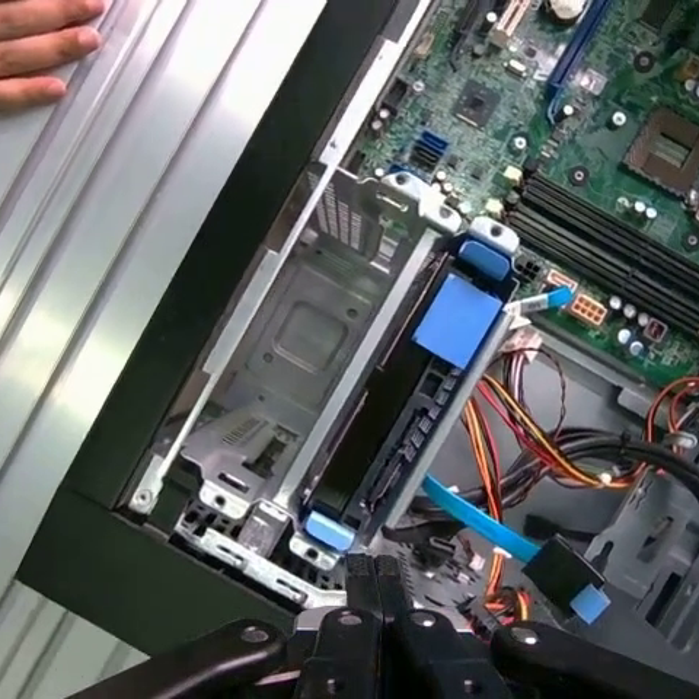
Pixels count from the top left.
Query: What's the camera's distance to the drive cage? Roughly is fine.
Result: 349 mm
Query: Who is nearer to the camera, the disk or the ribbed table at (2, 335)?
Result: the disk
Query: Before I do anything, I need to know how wide the drive cage is. Roughly is fine.
Result: 85 mm
Query: Measure the drive cage for me, longest side. Roughly is fine.
Result: 139 mm
Query: Give me the depth of the motherboard. Roughly is fine.
Result: 328 mm
